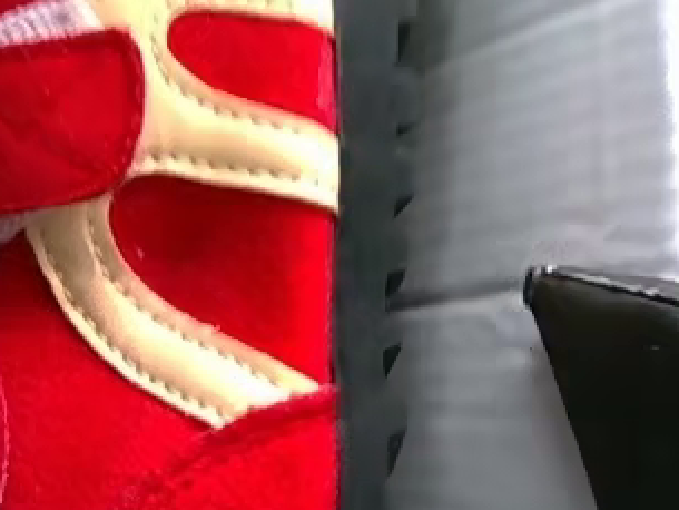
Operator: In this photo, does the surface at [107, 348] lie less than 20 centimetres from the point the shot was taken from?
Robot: Yep.
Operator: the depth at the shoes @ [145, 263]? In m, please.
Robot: Depth: 0.106 metres.
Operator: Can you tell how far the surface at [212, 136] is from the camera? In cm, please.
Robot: The depth is 11.9 centimetres.
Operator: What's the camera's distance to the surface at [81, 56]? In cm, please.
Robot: Estimated at 10.3 centimetres.
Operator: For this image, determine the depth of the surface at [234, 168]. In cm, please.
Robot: 11.9 centimetres or so.
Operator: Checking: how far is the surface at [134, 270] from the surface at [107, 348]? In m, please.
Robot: 0.010 metres
